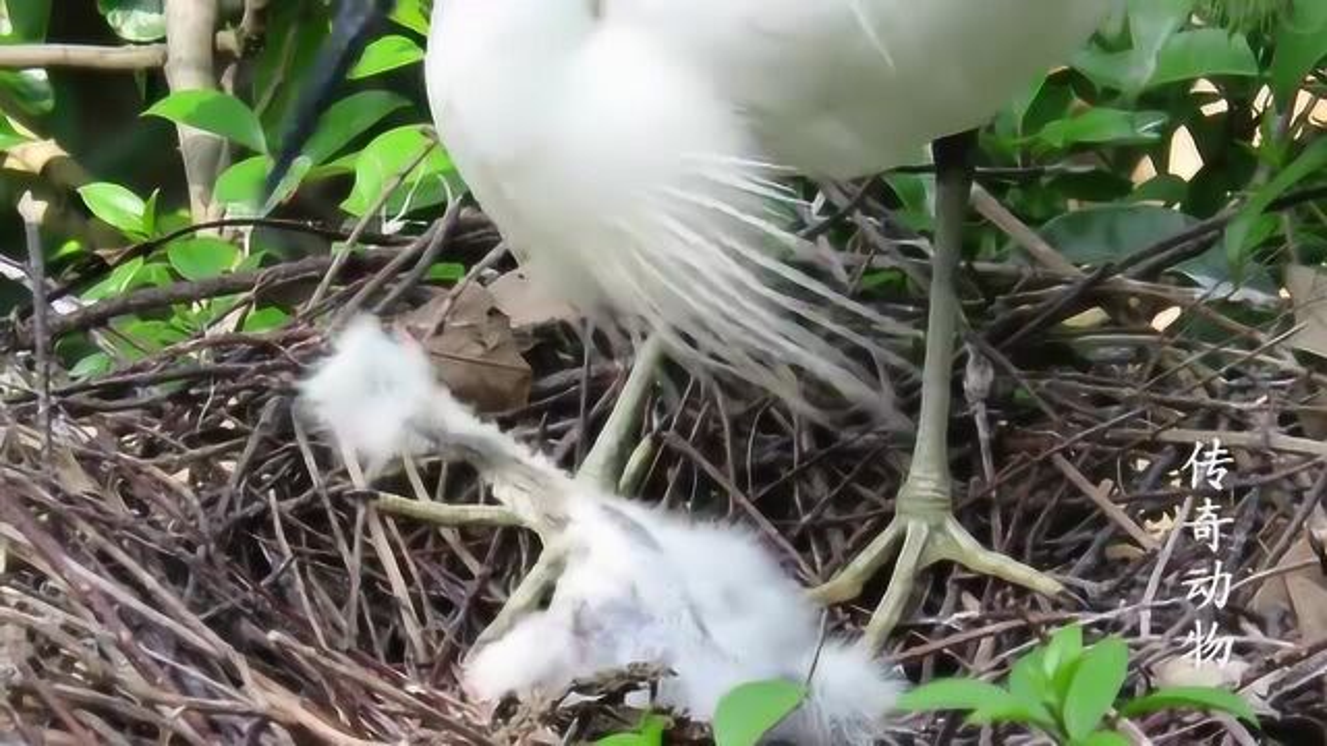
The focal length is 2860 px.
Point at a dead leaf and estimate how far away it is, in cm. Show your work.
Pixel: (473, 349)
Opposite edges: (432, 301), (521, 405)
Span in the image = √((521 - 432)² + (405 - 301)²) = 137 px
Physical span ≈ 4.1 cm
Distance from the camera = focal length · physical span / span in the image = 2860 · 4.1 / 137 = 85.6 cm
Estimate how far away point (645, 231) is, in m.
0.711
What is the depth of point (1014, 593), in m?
0.766
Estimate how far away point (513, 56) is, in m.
0.691
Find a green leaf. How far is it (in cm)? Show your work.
Pixel: (1104, 129)
Opposite edges: (1033, 135), (1164, 123)
Span in the image = √((1164 - 1033)² + (135 - 123)²) = 132 px
Physical span ≈ 4.0 cm
Distance from the camera = focal length · physical span / span in the image = 2860 · 4.0 / 132 = 86.7 cm
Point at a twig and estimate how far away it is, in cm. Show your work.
Pixel: (38, 313)
Opposite edges: (30, 191), (48, 467)
Span in the image = √((48 - 30)² + (467 - 191)²) = 277 px
Physical span ≈ 7.4 cm
Distance from the camera = focal length · physical span / span in the image = 2860 · 7.4 / 277 = 76.4 cm
